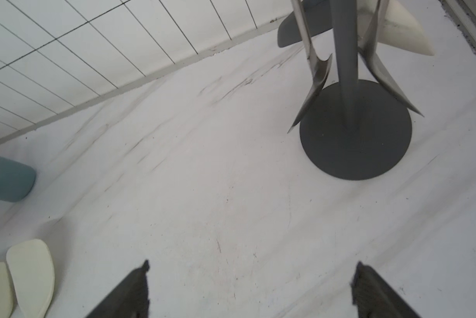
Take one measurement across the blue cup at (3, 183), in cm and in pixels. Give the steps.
Actual size ≈ 7.5 cm
Edge pixels: (0, 199), (8, 159)
Apparent size = √((8 - 0)² + (199 - 159)²) = 41 px
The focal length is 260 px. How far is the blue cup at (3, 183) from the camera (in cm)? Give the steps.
Distance from the camera = focal length × actual size / apparent size = 260 × 7.5 / 41 = 47.6 cm
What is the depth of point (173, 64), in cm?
56.4
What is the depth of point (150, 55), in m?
0.54
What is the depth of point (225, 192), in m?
0.38
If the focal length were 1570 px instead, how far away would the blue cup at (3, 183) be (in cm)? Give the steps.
Distance from the camera = focal length × actual size / apparent size = 1570 × 7.5 / 41 = 287.2 cm
